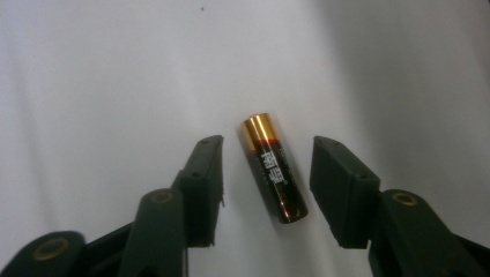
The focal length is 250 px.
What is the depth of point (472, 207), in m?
0.12
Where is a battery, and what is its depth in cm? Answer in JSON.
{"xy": [258, 126], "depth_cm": 11.2}
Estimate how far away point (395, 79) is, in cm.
12.8
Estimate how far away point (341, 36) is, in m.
0.13
